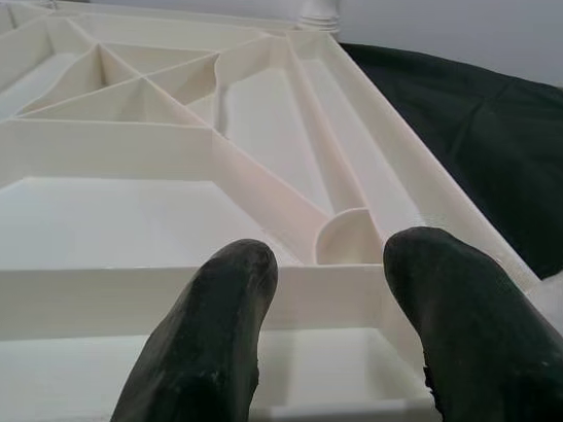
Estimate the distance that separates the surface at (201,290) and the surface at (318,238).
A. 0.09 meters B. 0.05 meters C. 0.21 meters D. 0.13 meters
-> A
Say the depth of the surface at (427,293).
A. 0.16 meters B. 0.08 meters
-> B
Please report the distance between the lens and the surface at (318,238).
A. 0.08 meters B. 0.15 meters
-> B
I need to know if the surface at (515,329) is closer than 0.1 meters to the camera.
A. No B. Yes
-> B
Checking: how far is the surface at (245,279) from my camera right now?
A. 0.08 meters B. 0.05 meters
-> A
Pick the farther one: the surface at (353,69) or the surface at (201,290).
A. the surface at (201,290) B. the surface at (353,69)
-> B
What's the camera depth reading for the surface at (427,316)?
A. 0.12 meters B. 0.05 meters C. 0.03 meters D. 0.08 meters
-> D
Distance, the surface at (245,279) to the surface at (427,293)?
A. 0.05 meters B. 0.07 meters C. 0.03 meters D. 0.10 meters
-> C
